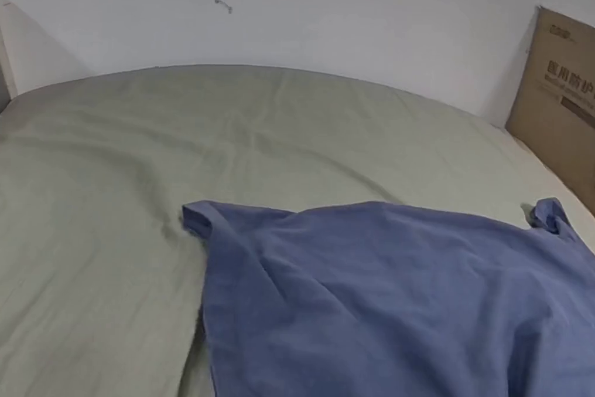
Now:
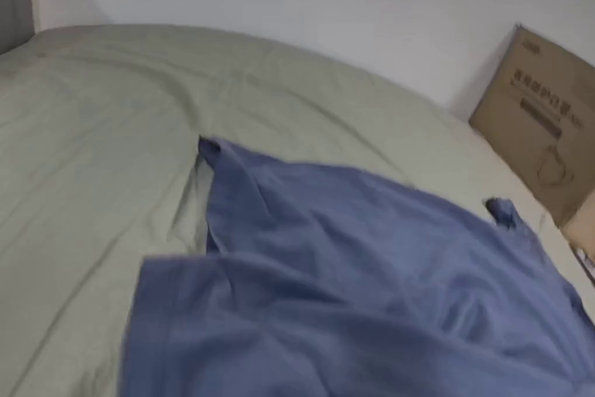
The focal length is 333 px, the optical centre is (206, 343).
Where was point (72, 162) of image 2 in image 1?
out of view
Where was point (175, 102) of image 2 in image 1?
[150, 218]
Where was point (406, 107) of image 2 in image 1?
[451, 130]
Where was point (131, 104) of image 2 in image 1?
[83, 234]
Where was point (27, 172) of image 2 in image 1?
out of view
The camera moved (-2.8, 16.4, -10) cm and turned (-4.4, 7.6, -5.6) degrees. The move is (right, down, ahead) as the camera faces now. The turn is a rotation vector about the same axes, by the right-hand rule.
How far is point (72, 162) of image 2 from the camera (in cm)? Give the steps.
Match in image 1: out of view, so can't triangulate
Depth ≈ 24.4 cm
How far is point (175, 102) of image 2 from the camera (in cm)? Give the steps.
Match in image 1: (150, 218)
Lens distortion: too large to triangulate
Depth ≈ 32.5 cm
